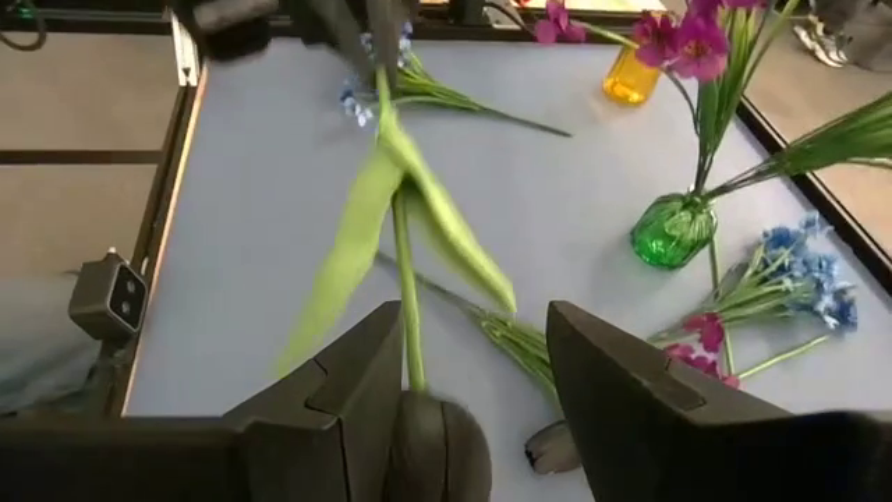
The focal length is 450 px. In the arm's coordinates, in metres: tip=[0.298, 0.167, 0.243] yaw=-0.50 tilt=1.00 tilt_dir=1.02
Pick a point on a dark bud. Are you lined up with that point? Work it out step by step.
Dark bud: at (552, 455)
Where the gripper would land, going straight down: (432, 489)
Error right in the image ≈ 0.082 m
Error up in the image ≈ 0.019 m
Image right, in the arm's axes = (cos(yaw), sin(yaw)) = (cos(-0.50), sin(-0.50)) = (0.878, -0.479)
Image up, in the arm's axes = (-sin(yaw), cos(yaw)) = (0.479, 0.878)
Move = error right * image right + error up * image up = 0.082 * (0.878, -0.479) + 0.019 * (0.479, 0.878) = (0.081, -0.023) m
Target = tip + move = (0.298, 0.167) + (0.081, -0.023) = (0.379, 0.144) m
Distance to move = sqrt(0.081^2 + (-0.023)^2) = 0.084 m
Lined up (within 0.02 m)? 0.084 >= 0.02, so no
